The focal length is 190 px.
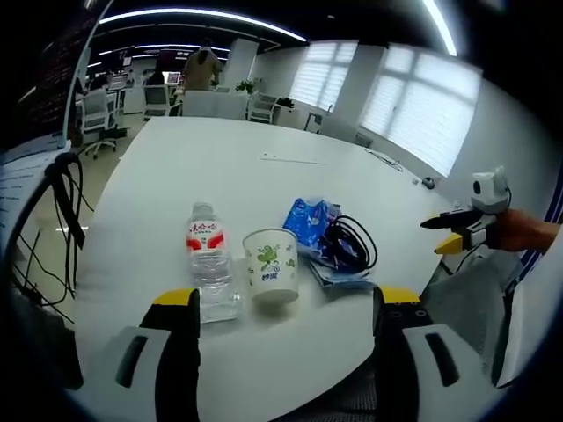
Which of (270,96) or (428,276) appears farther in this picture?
(270,96)

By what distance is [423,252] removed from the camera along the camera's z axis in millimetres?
419

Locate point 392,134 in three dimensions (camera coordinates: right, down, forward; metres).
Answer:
(1.610, -1.157, 2.327)

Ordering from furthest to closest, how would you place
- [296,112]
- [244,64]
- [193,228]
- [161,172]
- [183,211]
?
1. [244,64]
2. [296,112]
3. [161,172]
4. [183,211]
5. [193,228]

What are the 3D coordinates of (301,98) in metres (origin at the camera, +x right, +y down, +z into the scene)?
(0.340, -2.649, 3.857)

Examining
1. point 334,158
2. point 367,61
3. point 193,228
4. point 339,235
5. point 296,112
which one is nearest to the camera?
point 193,228

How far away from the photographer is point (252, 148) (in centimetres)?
64.7

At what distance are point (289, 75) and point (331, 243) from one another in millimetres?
5260

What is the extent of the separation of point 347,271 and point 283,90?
5.22 m

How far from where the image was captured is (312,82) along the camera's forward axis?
349.0cm

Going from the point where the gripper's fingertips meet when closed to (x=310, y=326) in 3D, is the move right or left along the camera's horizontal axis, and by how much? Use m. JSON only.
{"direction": "right", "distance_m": 0.031}

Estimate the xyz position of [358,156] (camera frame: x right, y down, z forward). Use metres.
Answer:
(0.500, -0.378, 1.196)

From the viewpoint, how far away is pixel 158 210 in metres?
0.27

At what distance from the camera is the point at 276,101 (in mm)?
3121

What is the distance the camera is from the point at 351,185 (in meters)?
0.63

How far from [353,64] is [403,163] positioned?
2.10 meters

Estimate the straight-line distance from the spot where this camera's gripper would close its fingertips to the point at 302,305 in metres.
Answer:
0.12

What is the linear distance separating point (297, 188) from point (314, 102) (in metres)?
3.87

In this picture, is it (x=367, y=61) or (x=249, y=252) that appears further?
(x=367, y=61)

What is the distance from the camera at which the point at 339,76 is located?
9.501 ft

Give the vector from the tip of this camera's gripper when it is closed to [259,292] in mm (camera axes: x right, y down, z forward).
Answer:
(-27, 36, 55)

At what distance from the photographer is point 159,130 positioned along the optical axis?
0.58 meters

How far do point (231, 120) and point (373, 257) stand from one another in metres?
1.02

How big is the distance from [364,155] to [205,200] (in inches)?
52.01

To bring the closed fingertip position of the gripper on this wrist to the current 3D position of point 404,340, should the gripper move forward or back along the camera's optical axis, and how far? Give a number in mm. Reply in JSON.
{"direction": "back", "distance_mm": 71}

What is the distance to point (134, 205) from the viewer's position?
0.836 ft

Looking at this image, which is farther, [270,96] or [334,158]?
[270,96]
